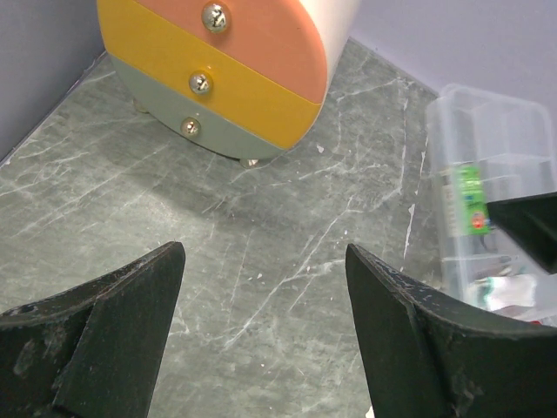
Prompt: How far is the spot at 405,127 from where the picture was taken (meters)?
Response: 0.612

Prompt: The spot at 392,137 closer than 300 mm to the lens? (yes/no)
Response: no

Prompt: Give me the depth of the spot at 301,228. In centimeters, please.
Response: 46.5

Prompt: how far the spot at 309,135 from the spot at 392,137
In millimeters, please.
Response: 162

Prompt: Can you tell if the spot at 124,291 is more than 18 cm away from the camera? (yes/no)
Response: no

